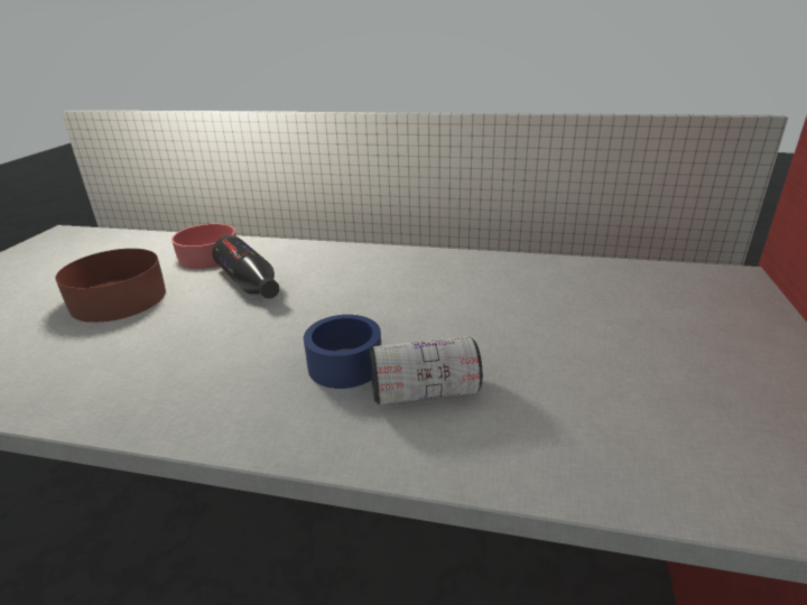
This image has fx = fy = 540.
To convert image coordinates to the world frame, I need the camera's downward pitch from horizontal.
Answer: 29°
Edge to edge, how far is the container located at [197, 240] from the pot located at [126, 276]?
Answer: 6 cm
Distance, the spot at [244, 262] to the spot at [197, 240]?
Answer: 25 cm
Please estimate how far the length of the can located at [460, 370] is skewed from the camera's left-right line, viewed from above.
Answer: 8°
